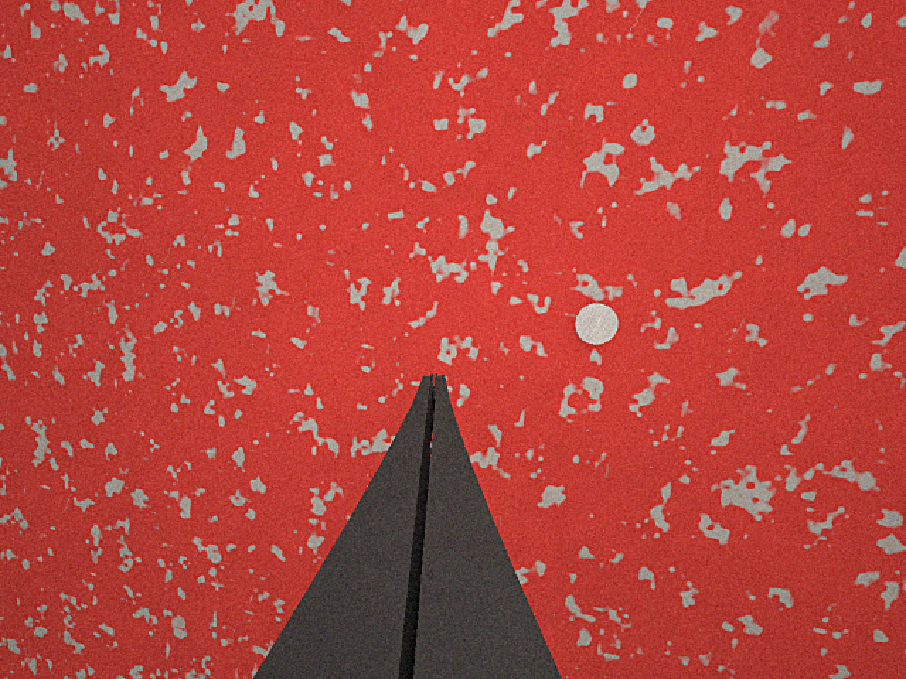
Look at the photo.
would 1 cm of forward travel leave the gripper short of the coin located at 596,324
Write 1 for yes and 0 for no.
1
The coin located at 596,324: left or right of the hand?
Should be right.
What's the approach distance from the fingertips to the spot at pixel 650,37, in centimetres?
That'd be 7.8 cm.
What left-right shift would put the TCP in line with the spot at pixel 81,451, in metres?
Roughly 0.213 m to the left for the spot at pixel 81,451.
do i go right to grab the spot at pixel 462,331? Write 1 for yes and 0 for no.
1
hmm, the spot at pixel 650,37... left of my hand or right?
Should be right.
